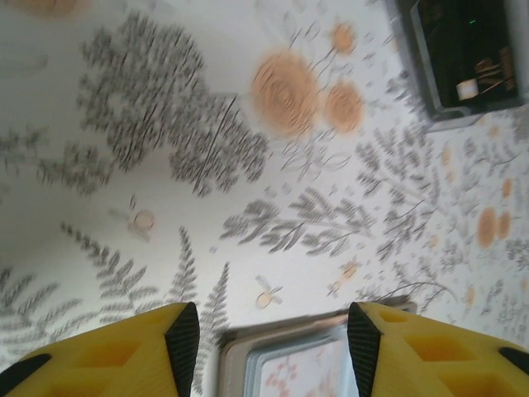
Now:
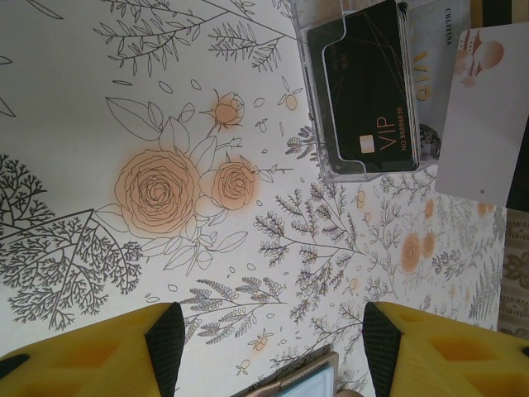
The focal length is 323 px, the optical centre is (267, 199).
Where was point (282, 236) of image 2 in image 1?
[377, 170]
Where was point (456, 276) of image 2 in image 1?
[527, 269]
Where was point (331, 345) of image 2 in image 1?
[408, 296]
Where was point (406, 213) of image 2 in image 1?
[485, 185]
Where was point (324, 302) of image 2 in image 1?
[406, 250]
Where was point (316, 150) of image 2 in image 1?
[412, 96]
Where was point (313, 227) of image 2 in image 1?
[403, 170]
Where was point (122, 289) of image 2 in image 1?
[249, 175]
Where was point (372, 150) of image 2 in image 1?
[472, 95]
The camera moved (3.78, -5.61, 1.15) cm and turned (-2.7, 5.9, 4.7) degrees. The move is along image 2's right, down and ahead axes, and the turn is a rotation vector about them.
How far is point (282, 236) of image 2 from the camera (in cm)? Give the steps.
In image 1: (377, 170)
Lens distortion: small
With the camera's turn undone = (377, 170) rotated by (2.7, -5.9, -4.7) degrees = (338, 148)
Parallax in y = 148 − 236 = -88 px
Pixels from centre = 148 − 199 = -51 px
Depth = (focal length × move down − pixels from centre × move ahead) ÷ parallax = (323 × (-5.61) − (-51) × 1.15) ÷ (-88) = (-1812.03 − (-58.65)) ÷ (-88) = -1753.38 ÷ (-88) = 19.9 cm
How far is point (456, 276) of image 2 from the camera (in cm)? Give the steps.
In image 1: (527, 269)
Lens distortion: small
With the camera's turn undone = (527, 269) rotated by (2.7, -5.9, -4.7) degrees = (478, 230)
Parallax in y = 230 − 276 = -46 px
Pixels from centre = 230 − 199 = 31 px
Depth = (focal length × move down − pixels from centre × move ahead) ÷ parallax = (323 × (-5.61) − 31 × 1.15) ÷ (-46) = (-1812.03 − 35.65) ÷ (-46) = -1847.68 ÷ (-46) = 40.2 cm
